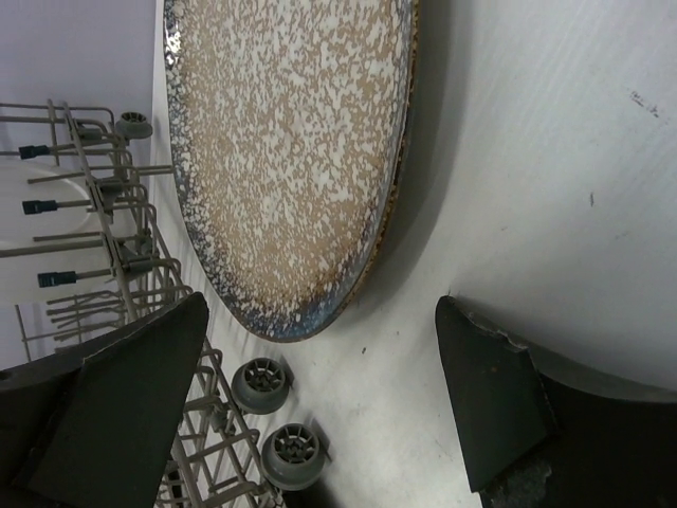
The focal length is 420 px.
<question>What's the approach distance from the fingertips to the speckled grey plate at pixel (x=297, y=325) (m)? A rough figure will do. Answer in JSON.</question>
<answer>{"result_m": 0.02}</answer>
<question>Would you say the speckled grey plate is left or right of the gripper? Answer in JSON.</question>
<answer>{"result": "left"}</answer>
